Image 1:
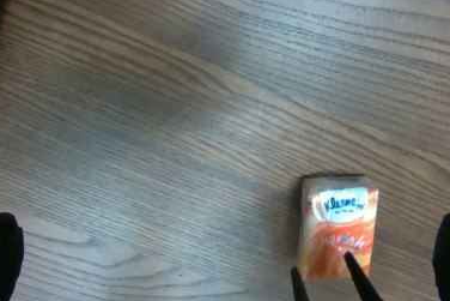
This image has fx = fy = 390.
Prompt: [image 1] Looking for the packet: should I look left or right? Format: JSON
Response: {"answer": "right"}

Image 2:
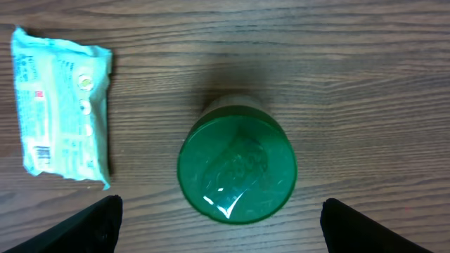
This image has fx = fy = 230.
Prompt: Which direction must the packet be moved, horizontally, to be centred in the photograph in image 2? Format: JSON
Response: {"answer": "right"}

